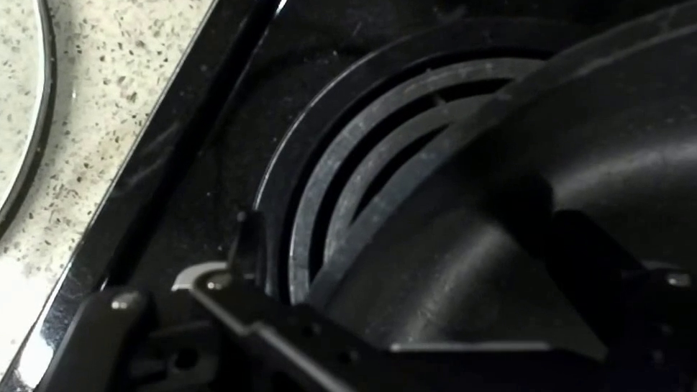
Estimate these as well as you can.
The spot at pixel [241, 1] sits 19.8 centimeters from the camera.
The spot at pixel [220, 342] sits 10.5 centimeters from the camera.
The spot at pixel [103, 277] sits 19.3 centimeters from the camera.
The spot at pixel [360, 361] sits 8.5 centimeters from the camera.
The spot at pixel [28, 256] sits 25.4 centimeters from the camera.
